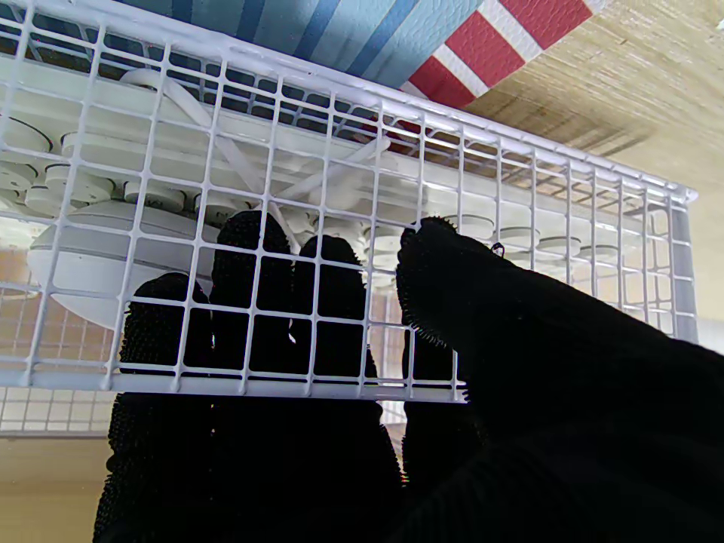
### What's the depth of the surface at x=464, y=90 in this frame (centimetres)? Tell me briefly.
Around 14.0cm.

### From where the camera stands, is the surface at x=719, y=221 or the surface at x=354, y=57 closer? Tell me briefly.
Closer: the surface at x=354, y=57

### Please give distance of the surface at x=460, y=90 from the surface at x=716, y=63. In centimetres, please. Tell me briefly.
Around 7.6cm.

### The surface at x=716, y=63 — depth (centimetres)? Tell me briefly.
Close to 12.1cm.

